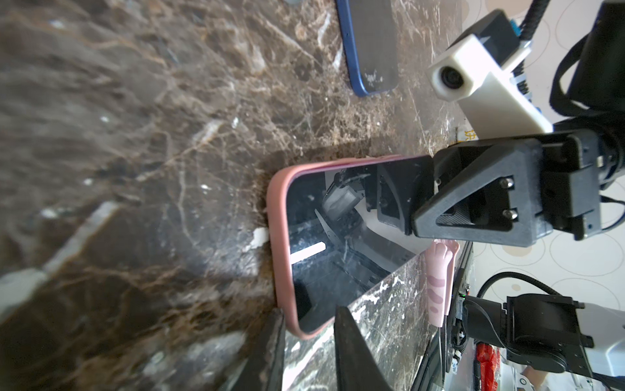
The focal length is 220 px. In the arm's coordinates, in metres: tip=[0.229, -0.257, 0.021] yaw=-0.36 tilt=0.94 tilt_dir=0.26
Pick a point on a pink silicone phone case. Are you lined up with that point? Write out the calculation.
Pink silicone phone case: at (279, 237)
Spot straight below the gripper: (301, 319)
Offset right in the image ≈ -0.011 m
Offset up in the image ≈ 0.034 m
Image right, in the arm's axes = (cos(yaw), sin(yaw)) = (cos(-0.36), sin(-0.36)) = (0.936, -0.352)
Image up, in the arm's axes = (-sin(yaw), cos(yaw)) = (0.352, 0.936)
Move = offset right × image right + offset up × image up = -0.011 × (0.936, -0.352) + 0.034 × (0.352, 0.936) = (0.002, 0.036) m
Goal = tip + move = (0.229, -0.257) + (0.002, 0.036) = (0.231, -0.221) m
Distance to move = √(0.002² + 0.036²) = 0.036 m
Lined up (within 0.02 m)? 0.036 ≥ 0.02, so no
